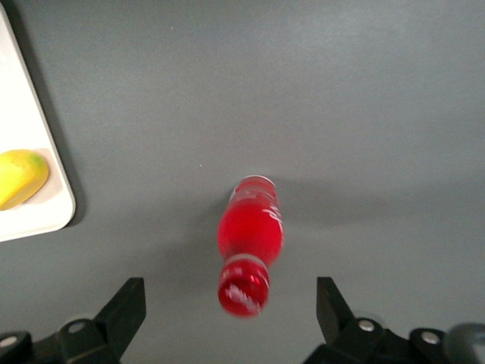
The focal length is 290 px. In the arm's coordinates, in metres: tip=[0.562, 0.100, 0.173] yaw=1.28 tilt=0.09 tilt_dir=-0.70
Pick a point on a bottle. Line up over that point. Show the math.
Bottle: pixel (250, 236)
Going straight down, the gripper lands at: (227, 282)
Gap right in the image ~ 0.011 m
Gap up in the image ~ 0.011 m
Image right, in the arm's axes = (cos(yaw), sin(yaw)) = (cos(1.28), sin(1.28)) = (0.287, 0.958)
Image up, in the arm's axes = (-sin(yaw), cos(yaw)) = (-0.958, 0.287)
Move = gap right * image right + gap up * image up = 0.011 * (0.287, 0.958) + 0.011 * (-0.958, 0.287) = (-0.007, 0.014) m
Goal = tip + move = (0.562, 0.100) + (-0.007, 0.014) = (0.555, 0.114) m
Length of the move = sqrt((-0.007)**2 + 0.014**2) = 0.016 m
Already lined up (within 0.02 m)? 0.016 < 0.02, so yes
